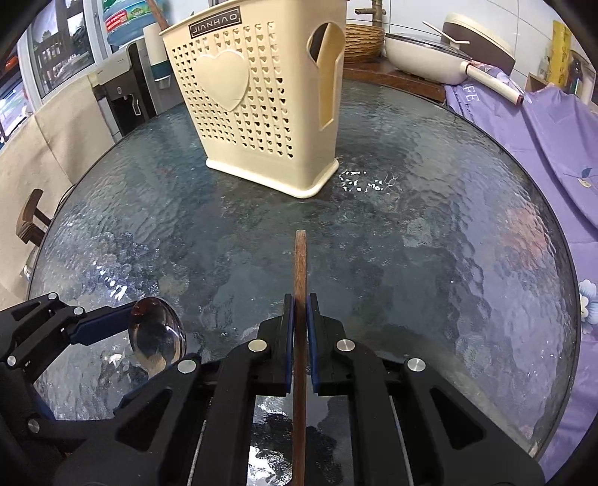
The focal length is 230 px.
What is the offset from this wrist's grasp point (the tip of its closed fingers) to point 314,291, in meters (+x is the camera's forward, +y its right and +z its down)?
(0.011, 0.009, -0.005)

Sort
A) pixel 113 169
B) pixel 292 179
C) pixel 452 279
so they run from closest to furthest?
pixel 452 279 < pixel 292 179 < pixel 113 169

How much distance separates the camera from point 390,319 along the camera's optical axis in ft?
0.41

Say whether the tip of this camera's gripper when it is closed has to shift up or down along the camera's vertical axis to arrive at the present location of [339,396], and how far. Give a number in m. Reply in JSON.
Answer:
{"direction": "down", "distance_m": 0.047}

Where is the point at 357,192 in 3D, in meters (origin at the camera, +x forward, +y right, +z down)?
(0.190, 0.050, -0.041)

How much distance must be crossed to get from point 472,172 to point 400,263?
0.18 metres

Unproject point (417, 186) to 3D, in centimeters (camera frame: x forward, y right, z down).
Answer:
(19.3, 11.2, -5.2)

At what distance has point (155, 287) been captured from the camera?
0.15 meters

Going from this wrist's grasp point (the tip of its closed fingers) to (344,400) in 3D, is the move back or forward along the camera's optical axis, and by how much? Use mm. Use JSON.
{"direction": "back", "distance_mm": 29}

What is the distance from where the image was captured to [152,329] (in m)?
0.10

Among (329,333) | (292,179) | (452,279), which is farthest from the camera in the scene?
(292,179)

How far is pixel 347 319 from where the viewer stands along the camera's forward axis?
0.13 m

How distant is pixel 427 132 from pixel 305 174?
0.737 ft

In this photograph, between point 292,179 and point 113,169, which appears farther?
point 113,169

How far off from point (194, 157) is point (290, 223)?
0.17 m

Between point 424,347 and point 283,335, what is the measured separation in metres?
0.09

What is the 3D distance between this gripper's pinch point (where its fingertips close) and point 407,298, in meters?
0.07

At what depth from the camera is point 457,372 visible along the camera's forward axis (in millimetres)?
98

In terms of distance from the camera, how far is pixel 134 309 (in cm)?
10.5

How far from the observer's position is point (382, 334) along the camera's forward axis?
4.75 inches

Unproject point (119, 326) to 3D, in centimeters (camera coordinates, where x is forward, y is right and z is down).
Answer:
(10.4, -11.1, 5.3)

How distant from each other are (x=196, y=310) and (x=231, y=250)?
0.166 ft

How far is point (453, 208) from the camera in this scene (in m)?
0.17

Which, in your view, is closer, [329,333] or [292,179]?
[329,333]

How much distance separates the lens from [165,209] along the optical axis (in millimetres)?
196

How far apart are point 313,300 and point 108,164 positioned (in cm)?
42.8

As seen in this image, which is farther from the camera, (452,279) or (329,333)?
(452,279)
